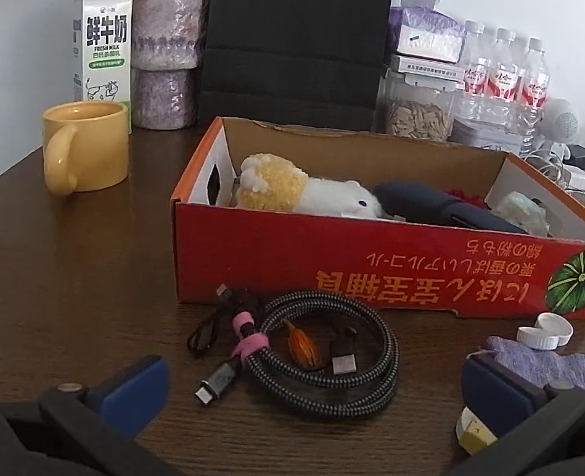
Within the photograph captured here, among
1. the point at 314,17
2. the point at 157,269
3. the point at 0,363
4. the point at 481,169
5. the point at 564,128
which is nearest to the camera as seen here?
the point at 0,363

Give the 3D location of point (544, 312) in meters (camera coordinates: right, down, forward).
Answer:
(0.190, 0.056, 0.309)

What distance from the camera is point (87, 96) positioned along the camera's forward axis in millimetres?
568

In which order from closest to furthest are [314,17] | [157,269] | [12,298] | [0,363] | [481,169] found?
[0,363] < [12,298] < [157,269] < [481,169] < [314,17]

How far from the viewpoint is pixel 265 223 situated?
0.869 feet

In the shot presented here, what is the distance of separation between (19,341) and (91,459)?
0.219 metres

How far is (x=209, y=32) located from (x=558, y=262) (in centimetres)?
54.0

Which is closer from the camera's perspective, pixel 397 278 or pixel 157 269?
pixel 397 278

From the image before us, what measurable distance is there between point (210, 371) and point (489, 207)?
1.285 ft

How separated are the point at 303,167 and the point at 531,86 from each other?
1.592 ft

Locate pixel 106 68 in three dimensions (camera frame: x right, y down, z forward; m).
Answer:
(-0.257, -0.232, 0.566)

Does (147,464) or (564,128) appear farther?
(564,128)

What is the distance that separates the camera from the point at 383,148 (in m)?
0.478

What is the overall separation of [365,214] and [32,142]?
0.712 metres

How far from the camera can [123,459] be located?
0.067m

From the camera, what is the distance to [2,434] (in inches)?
2.67

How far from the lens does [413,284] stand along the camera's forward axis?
0.950 feet

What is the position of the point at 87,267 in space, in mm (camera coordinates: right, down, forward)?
(-155, 21, 324)

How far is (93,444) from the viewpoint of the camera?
70mm

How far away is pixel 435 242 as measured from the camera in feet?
0.899

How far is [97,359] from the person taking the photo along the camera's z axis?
0.241 metres

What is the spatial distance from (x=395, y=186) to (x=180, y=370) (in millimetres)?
241

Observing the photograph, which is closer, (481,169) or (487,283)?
(487,283)
